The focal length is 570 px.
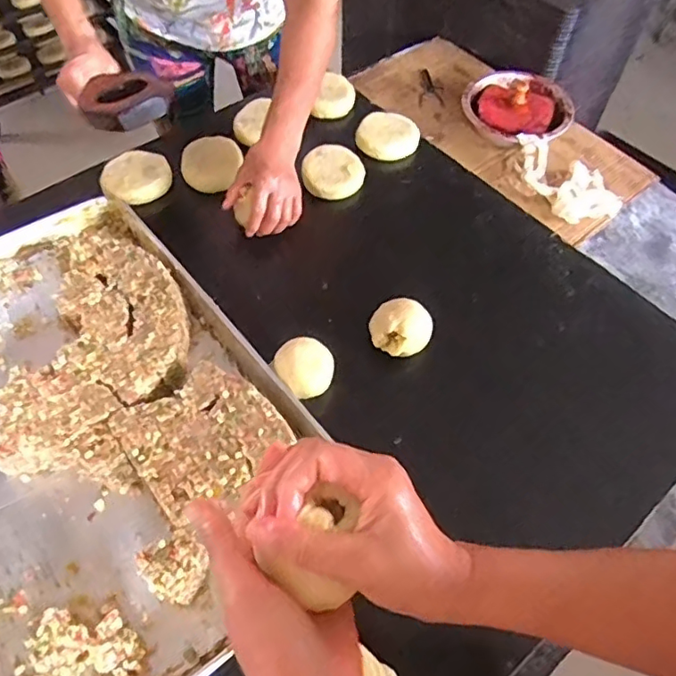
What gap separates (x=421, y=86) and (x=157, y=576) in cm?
95.2

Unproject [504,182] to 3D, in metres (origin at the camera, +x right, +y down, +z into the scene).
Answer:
(0.279, -0.261, 0.958)

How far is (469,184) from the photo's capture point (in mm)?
938

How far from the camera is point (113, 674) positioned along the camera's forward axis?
525 mm

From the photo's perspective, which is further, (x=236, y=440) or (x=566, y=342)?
(x=566, y=342)

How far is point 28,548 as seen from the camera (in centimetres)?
60.6

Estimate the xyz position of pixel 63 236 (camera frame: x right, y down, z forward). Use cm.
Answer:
(-39.5, -14.6, 82.3)

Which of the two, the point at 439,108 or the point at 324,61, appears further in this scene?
the point at 439,108

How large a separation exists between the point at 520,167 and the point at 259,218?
1.480 feet

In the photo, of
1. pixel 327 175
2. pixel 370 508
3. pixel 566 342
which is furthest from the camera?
pixel 327 175

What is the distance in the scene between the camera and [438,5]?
1182 millimetres

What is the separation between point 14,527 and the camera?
2.020 feet

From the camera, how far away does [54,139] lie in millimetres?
2052

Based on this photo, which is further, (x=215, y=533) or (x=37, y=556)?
(x=37, y=556)

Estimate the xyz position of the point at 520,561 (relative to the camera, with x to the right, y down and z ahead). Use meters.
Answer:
(0.105, 0.129, 0.330)

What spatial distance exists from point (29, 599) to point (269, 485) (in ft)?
1.373

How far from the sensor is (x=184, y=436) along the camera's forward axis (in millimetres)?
625

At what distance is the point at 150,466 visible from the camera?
605 mm

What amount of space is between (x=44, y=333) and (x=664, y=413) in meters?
0.813

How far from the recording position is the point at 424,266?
2.756ft

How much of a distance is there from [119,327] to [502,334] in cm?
50.4

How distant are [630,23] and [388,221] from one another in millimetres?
748

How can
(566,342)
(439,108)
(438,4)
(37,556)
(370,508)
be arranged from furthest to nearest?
(438,4)
(439,108)
(566,342)
(37,556)
(370,508)
